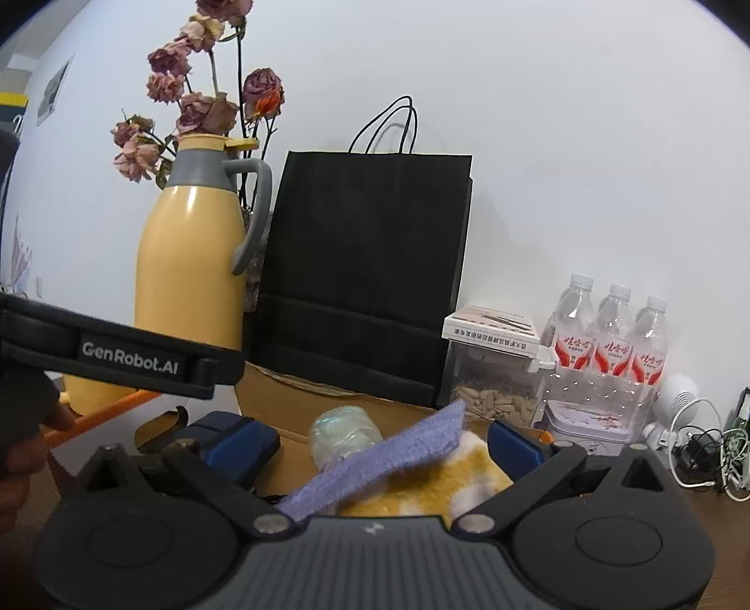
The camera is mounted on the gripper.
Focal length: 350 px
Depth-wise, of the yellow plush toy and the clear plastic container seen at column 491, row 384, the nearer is the yellow plush toy.
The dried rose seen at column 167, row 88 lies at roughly 0.360 metres from the camera.
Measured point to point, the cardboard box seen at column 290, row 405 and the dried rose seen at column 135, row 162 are 0.397 metres apart.
